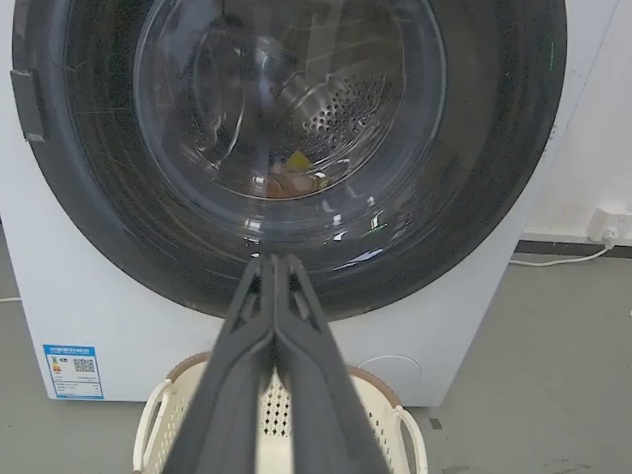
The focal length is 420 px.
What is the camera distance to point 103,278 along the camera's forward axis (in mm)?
492

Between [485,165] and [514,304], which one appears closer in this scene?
[485,165]

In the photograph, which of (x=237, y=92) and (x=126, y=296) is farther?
(x=126, y=296)

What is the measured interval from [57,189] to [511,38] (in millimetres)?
452

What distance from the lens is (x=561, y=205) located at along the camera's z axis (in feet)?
3.909

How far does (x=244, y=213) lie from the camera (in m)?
0.509

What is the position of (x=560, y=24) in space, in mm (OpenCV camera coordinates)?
(208, -182, 369)

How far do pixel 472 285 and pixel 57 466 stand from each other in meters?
0.614

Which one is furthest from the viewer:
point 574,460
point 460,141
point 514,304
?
point 514,304

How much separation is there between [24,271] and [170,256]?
193mm

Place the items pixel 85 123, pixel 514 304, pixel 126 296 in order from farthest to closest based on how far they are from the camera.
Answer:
pixel 514 304 → pixel 126 296 → pixel 85 123

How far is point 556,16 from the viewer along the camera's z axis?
0.367 m

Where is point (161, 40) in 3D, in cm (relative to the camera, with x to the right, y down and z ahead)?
(-14.9, -18.9, 39.1)

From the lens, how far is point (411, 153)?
47.7 cm

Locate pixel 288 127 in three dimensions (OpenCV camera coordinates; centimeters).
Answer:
(-3.2, -12.3, 47.2)

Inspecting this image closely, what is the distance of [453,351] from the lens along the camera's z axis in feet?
2.073

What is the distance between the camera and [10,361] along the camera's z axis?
2.177 feet

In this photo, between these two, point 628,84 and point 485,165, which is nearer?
point 485,165

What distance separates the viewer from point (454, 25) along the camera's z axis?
15.23 inches

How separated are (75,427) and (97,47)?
534 millimetres

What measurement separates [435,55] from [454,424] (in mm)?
585

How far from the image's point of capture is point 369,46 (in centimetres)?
43.1

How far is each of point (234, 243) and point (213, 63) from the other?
19.4 centimetres
